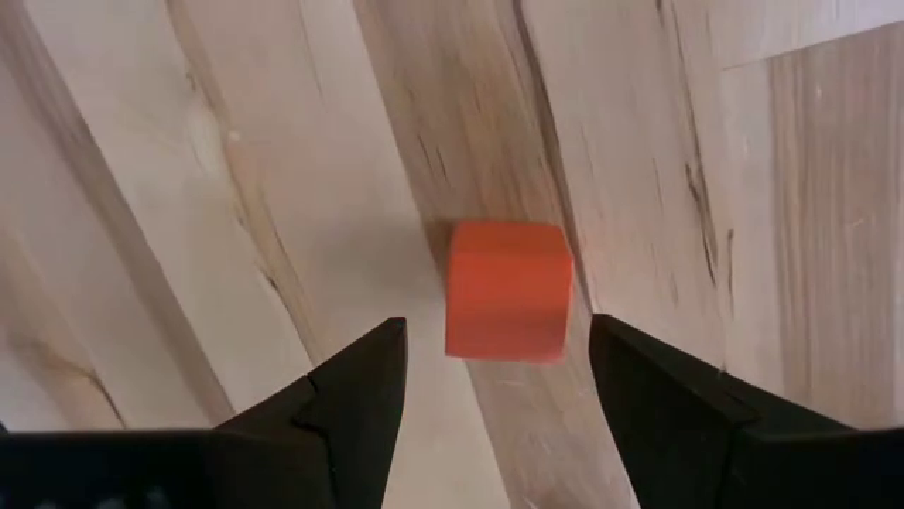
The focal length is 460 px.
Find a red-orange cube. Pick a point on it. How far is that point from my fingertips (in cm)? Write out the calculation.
Where the fingertips would meet: at (504, 334), depth ≈ 10.9 cm
Red-orange cube: at (510, 259), depth ≈ 10.9 cm
Ahead = object depth − fingertip depth = 10.9 − 10.9 = 0.0 cm
Right of the fingertips ≈ 0.1 cm
Down from the fingertips ≈ -1.8 cm
Straight-line distance = √(ahead² + right² + down²) = √(0.0² + 0.1² + (-1.8)²) = 1.8 cm
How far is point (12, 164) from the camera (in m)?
0.139
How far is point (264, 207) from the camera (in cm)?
13.9
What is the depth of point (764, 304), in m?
0.139
